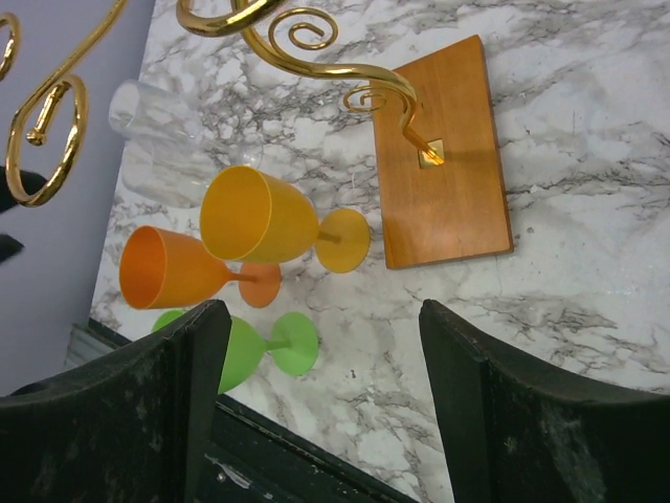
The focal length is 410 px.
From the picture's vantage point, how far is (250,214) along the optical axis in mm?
391

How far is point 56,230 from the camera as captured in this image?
748 mm

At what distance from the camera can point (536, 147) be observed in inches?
14.53

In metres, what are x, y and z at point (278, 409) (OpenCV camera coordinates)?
(-0.072, 0.188, 0.499)

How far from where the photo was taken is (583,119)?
1.150ft

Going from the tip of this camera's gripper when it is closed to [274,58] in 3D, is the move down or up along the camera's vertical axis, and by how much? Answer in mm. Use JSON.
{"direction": "up", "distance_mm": 136}

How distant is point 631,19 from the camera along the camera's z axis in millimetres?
339

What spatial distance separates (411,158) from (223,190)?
0.187m

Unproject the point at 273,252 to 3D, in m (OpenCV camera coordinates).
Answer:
(-0.053, -0.002, 0.336)

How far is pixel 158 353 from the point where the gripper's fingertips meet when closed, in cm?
6.6

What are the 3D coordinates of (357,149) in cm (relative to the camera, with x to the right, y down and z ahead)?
(2.2, -12.2, 47.7)

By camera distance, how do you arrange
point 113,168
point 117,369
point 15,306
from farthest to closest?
point 113,168 → point 15,306 → point 117,369

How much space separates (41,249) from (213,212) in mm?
564

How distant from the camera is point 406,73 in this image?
16.86 inches

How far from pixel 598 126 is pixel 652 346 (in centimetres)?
18.3

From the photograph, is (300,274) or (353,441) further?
(300,274)

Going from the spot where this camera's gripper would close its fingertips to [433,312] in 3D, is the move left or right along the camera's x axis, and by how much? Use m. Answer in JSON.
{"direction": "right", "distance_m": 0.035}

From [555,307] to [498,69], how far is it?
0.232 meters

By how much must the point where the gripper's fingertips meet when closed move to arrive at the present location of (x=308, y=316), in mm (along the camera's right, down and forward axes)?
(-30, 55, 341)

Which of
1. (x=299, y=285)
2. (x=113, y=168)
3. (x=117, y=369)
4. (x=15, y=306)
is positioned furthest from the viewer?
(x=113, y=168)

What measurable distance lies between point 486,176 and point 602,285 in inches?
5.17

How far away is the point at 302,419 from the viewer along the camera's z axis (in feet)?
1.569

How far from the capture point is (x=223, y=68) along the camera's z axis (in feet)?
2.081

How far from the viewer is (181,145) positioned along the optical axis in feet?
1.489

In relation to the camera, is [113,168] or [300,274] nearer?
[300,274]

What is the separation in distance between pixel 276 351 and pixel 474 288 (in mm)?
253

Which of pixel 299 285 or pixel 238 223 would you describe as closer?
pixel 238 223
